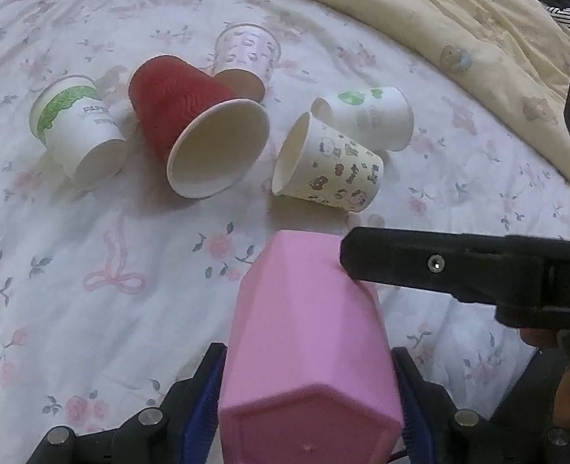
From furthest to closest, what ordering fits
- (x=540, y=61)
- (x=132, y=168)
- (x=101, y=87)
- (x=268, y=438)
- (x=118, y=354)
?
(x=540, y=61), (x=101, y=87), (x=132, y=168), (x=118, y=354), (x=268, y=438)

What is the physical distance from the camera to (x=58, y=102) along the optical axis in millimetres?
200

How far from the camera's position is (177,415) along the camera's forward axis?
0.074 metres

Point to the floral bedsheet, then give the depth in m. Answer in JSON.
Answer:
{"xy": [63, 273], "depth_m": 0.204}

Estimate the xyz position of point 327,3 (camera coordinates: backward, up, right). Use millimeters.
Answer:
(-436, 367, 59)

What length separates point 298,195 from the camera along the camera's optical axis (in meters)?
0.250

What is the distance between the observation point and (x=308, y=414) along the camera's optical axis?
71 millimetres

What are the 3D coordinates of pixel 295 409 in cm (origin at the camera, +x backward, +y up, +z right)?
(-7.1, -4.2, 0.2)

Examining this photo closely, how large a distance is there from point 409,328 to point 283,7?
1.504 feet

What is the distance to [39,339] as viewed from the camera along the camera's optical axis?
0.575 ft

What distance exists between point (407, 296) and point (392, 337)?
38mm

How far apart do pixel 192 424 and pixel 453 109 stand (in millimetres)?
452

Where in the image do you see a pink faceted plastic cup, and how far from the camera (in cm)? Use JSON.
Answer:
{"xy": [306, 365], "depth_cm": 7.7}

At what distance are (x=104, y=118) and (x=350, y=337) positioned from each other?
0.778 ft

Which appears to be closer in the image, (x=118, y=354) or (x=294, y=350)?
(x=294, y=350)

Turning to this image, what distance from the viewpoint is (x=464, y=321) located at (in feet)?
0.812

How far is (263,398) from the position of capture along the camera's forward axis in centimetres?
7.2

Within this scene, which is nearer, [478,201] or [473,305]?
[473,305]

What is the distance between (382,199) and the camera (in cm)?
30.1
